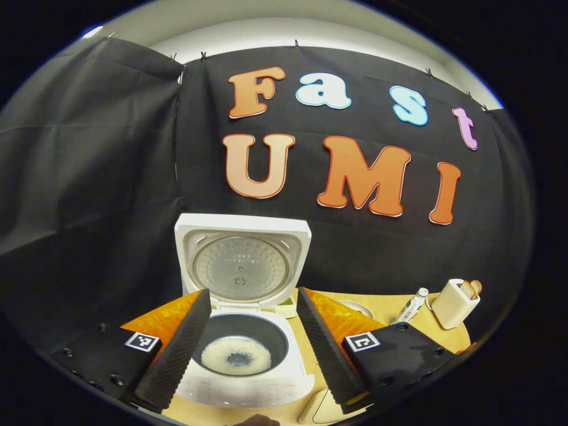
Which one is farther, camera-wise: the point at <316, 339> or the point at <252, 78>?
The point at <252, 78>.

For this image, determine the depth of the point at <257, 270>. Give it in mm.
351 millimeters.

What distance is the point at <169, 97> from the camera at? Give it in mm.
687 millimeters.

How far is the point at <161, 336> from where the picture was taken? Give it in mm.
63 millimeters.

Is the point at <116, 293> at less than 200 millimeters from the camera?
No.

